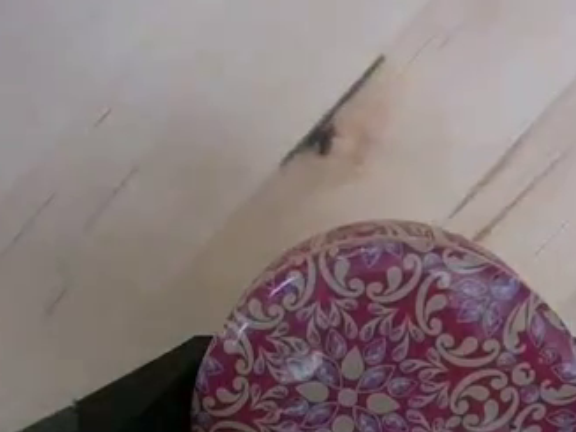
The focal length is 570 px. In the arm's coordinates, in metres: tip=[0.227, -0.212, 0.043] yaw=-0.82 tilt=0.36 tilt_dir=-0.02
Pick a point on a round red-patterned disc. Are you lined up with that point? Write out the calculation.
Round red-patterned disc: pixel (397, 411)
Spot straight below the gripper: (366, 358)
Offset right in the image ≈ -0.006 m, ignoring height (the point only appears right of the landing spot because of the viewpoint)
Offset up in the image ≈ 0.000 m
Image right, in the arm's axes = (cos(yaw), sin(yaw)) = (cos(-0.82), sin(-0.82)) = (0.682, -0.731)
Image up, in the arm's axes = (-sin(yaw), cos(yaw)) = (0.731, 0.682)
Move = offset right × image right + offset up × image up = -0.006 × (0.682, -0.731) + 0.000 × (0.731, 0.682) = (-0.004, 0.004) m
Target = tip + move = (0.227, -0.212) + (-0.004, 0.004) = (0.223, -0.208) m
Length of the move = √((-0.004)² + 0.004²) = 0.006 m
Lined up (within 0.02 m)? 0.006 < 0.02, so yes
